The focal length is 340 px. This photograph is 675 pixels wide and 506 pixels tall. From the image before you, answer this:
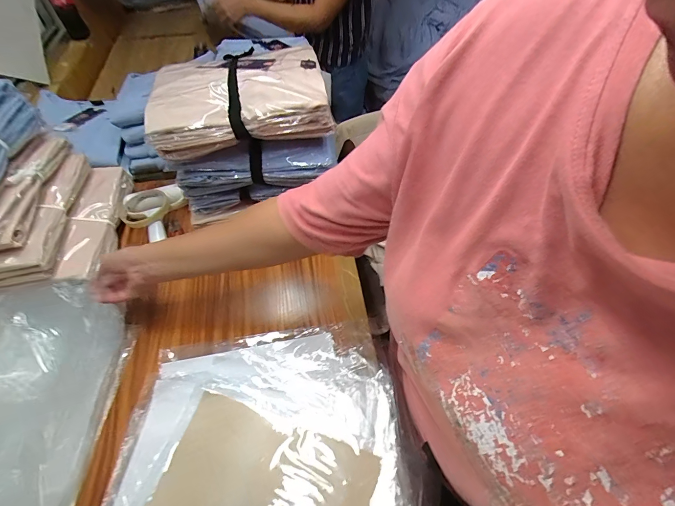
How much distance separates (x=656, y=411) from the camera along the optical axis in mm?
147

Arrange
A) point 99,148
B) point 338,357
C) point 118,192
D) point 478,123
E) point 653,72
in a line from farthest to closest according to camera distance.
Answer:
point 99,148 > point 118,192 > point 338,357 > point 478,123 > point 653,72

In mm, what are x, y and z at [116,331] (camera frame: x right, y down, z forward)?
(-342, 122, 521)

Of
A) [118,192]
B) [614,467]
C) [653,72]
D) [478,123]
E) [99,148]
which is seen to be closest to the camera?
[653,72]

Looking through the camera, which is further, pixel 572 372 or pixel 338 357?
pixel 338 357

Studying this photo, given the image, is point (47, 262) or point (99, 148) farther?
point (99, 148)

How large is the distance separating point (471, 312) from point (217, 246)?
1.005 feet

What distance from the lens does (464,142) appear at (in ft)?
0.704

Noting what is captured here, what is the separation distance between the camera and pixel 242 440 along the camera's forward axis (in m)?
0.433

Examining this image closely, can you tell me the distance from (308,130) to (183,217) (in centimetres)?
33.5

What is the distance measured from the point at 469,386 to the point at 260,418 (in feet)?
1.012

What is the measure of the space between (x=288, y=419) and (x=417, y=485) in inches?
6.94

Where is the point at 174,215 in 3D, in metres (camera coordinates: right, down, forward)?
(-0.317, -0.073, 0.653)

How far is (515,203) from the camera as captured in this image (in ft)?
0.640

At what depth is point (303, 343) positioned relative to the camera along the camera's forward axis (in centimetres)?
51.6

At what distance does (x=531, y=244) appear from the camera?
0.190 metres

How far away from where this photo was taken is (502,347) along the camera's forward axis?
0.223m

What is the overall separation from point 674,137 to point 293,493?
463 millimetres

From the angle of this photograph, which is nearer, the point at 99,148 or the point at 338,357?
the point at 338,357

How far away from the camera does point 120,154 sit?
0.713 m

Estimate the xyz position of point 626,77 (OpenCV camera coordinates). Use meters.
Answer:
(0.126, -0.076, 0.146)

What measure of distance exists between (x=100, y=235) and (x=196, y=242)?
28.8 cm

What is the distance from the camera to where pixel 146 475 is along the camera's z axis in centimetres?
41.8
